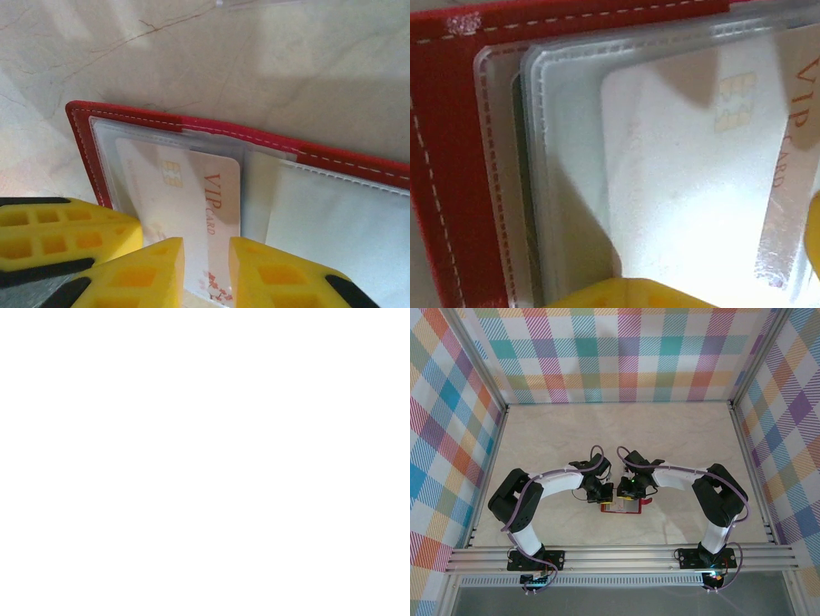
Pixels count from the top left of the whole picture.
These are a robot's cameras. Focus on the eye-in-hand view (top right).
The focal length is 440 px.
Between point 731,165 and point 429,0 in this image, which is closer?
point 429,0

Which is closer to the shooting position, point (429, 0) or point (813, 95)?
point (429, 0)

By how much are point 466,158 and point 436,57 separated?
0.054 ft

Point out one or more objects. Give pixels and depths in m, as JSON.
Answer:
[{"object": "pale credit card", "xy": [686, 169], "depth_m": 0.083}]

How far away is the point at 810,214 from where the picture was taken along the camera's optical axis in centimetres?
8.3

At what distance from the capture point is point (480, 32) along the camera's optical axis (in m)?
0.063

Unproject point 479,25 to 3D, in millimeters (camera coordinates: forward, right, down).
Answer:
(63, -20, -19)

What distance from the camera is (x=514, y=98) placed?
69mm

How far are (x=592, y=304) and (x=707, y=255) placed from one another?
0.105 ft

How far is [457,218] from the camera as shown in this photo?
0.074 metres

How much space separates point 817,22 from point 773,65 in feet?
0.047

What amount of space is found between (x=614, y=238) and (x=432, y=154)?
3.6 cm

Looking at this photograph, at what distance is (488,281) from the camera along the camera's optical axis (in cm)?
8.2

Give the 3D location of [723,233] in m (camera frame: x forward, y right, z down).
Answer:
(0.097, 0.024, 0.018)

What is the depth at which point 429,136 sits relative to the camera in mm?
66

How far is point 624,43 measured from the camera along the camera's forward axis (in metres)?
0.067

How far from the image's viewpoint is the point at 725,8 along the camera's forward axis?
77 mm
